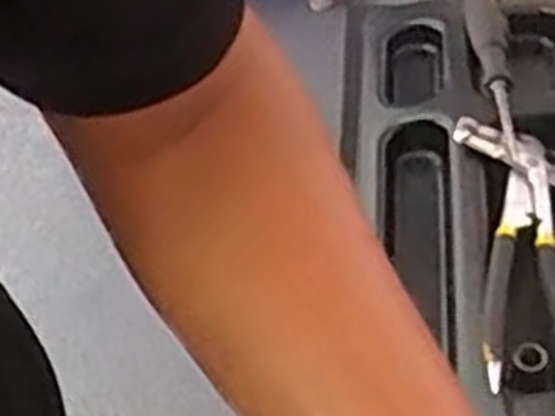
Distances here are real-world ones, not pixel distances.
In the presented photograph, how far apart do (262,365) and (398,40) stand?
0.55 meters

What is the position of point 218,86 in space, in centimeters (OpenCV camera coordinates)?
(-2.1, -4.2, 37.2)

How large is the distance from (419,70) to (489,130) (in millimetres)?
123

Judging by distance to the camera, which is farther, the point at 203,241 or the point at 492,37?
the point at 492,37

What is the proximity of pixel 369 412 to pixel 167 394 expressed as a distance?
3.790 ft

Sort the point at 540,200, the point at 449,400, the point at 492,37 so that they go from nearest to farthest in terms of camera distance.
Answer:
1. the point at 449,400
2. the point at 540,200
3. the point at 492,37

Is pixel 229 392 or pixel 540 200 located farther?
pixel 540 200

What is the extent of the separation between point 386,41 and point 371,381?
0.55 meters

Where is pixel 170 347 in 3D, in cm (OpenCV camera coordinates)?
(-15.3, 19.8, 149.8)

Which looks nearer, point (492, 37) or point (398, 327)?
point (398, 327)

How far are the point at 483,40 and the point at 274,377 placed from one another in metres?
0.51

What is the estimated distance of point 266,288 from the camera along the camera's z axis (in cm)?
37.3

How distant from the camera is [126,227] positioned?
0.40 m

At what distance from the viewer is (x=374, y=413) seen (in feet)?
1.19

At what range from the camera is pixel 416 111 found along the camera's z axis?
0.81 m

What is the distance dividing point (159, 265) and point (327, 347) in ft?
0.23

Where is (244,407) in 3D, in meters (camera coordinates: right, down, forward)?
(-0.012, 0.072, 0.381)

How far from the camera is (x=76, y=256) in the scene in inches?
59.33

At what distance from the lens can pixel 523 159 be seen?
740mm

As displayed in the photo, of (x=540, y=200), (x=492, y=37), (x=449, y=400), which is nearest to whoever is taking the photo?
(x=449, y=400)

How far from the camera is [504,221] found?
69.8 cm

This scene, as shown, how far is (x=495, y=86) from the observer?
2.541 feet

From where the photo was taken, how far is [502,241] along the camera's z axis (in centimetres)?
68.6
